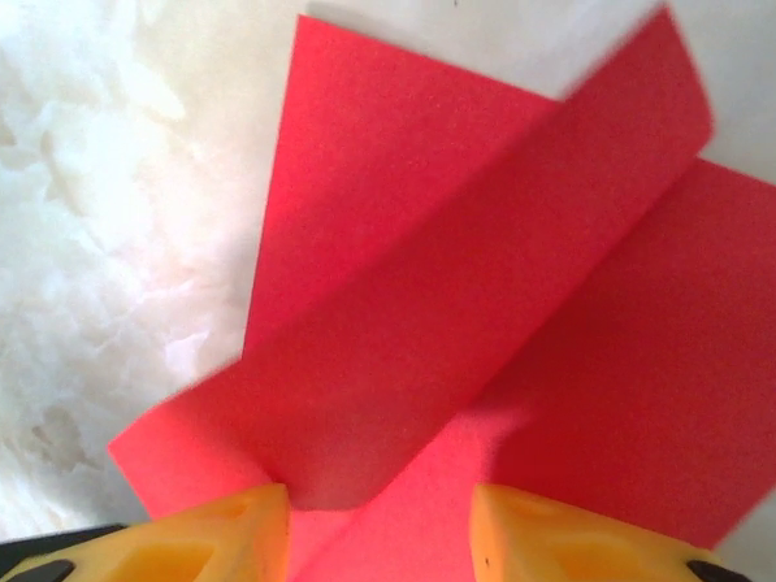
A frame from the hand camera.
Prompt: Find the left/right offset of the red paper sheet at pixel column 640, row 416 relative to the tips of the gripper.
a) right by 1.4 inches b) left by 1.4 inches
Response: a

